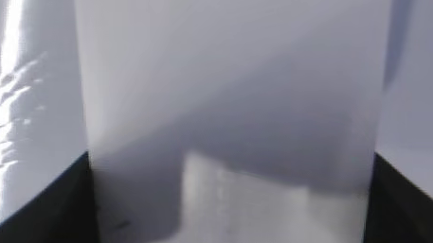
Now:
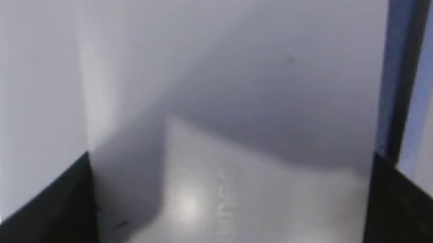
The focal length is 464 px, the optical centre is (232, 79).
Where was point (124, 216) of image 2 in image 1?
moved
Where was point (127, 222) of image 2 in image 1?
moved
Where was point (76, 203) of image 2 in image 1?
on the gripper
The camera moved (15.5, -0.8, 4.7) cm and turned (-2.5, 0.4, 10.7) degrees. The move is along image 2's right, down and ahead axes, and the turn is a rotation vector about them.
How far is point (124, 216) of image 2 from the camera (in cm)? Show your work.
Same point in image 1: it moved, so can't triangulate
Depth ≈ 10.8 cm
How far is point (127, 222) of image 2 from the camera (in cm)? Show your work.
Same point in image 1: it moved, so can't triangulate
Depth ≈ 10.9 cm
